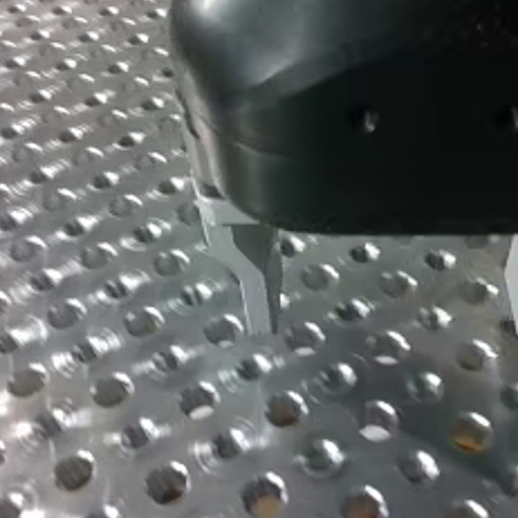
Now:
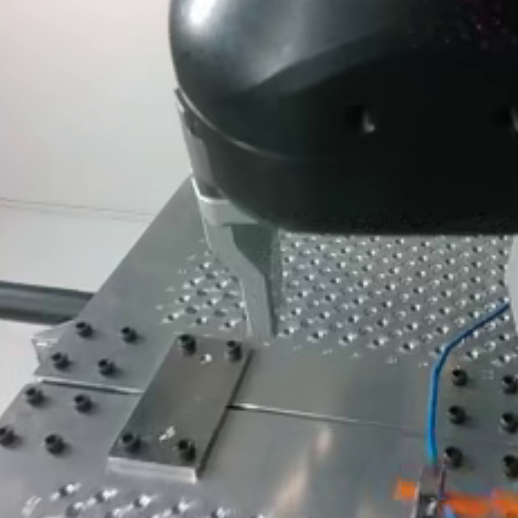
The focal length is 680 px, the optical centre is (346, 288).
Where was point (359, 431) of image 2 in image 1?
out of view
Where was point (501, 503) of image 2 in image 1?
out of view
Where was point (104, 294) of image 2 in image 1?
out of view
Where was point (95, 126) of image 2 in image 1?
out of view
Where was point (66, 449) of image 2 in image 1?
out of view
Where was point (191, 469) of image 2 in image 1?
out of view
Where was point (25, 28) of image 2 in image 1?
out of view
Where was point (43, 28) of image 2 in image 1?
out of view
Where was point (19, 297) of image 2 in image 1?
out of view
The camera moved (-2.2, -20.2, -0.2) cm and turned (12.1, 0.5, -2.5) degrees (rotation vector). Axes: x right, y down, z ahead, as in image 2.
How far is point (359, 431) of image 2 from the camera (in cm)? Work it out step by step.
In image 1: out of view, so can't triangulate
Estimated depth ≈ 37.9 cm
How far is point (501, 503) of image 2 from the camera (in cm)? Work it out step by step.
In image 1: out of view, so can't triangulate
Estimated depth ≈ 34.3 cm
